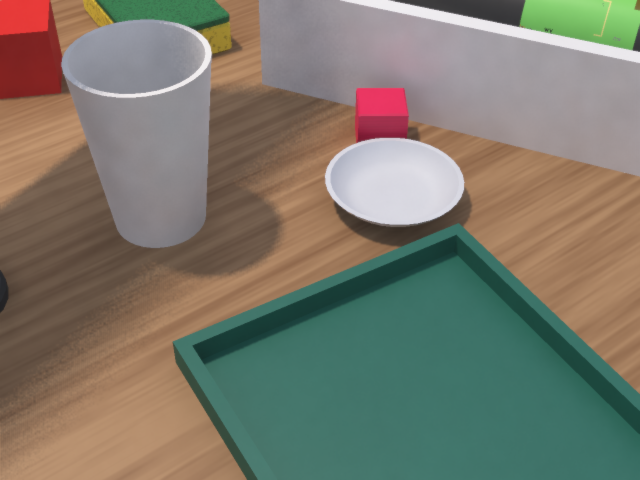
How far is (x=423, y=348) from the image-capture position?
0.444 metres

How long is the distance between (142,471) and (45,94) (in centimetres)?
31.3

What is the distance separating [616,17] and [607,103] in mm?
92

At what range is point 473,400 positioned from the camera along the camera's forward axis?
0.421 metres

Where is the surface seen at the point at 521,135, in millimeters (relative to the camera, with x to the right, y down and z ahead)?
(126, -65, 566)

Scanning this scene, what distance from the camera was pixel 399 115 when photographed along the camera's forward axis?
545mm

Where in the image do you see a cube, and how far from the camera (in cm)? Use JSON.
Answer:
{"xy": [381, 113], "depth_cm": 54.5}

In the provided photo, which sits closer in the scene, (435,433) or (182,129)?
(435,433)

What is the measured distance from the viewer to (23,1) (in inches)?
23.99

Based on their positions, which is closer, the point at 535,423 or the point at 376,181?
the point at 535,423

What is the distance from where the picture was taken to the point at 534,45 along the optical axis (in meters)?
0.524

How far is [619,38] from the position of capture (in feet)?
1.936

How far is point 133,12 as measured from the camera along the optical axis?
0.637 m

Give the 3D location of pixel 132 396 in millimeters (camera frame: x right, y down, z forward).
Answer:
(-88, 74, 425)

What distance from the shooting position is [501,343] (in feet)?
1.466

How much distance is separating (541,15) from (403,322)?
0.263 meters

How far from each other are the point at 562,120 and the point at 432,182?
0.089 meters

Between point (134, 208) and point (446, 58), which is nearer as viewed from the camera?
point (134, 208)

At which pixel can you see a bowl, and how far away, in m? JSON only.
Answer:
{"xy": [394, 181], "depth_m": 0.539}
